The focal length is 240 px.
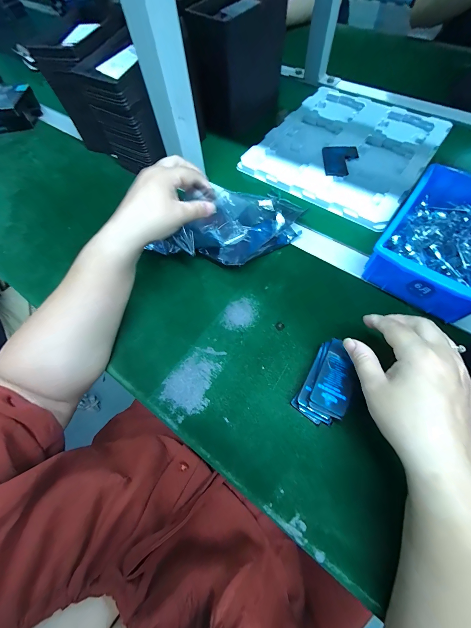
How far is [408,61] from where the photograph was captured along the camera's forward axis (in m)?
0.651

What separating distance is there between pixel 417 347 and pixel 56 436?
34.4 cm

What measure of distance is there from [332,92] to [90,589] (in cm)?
84.1

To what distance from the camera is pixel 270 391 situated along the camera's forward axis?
0.277 meters

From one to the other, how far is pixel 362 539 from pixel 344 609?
0.348 m

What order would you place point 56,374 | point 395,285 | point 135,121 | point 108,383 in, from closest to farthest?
point 56,374 → point 395,285 → point 135,121 → point 108,383

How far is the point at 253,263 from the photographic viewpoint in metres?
0.354

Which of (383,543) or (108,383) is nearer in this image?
(383,543)

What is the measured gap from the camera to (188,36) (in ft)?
1.222

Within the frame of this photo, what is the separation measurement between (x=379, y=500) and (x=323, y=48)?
82.0 centimetres

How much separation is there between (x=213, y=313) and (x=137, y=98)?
33.2 centimetres

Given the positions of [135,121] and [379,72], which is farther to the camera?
[379,72]

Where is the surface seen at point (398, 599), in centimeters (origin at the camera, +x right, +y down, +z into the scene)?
(12.1, 21.2, 18.0)

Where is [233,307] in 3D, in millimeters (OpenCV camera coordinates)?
(-3, -8, 326)

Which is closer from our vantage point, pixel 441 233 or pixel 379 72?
pixel 441 233

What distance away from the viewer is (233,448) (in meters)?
0.253

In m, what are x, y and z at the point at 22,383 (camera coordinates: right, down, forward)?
(-0.228, 0.075, 0.260)

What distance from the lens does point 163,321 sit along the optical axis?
326mm

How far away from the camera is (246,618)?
187 millimetres

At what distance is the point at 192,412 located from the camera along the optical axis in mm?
270

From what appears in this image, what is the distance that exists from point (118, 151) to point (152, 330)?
1.365ft

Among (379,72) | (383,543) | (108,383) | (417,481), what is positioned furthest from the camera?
(108,383)

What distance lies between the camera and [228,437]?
0.259 meters
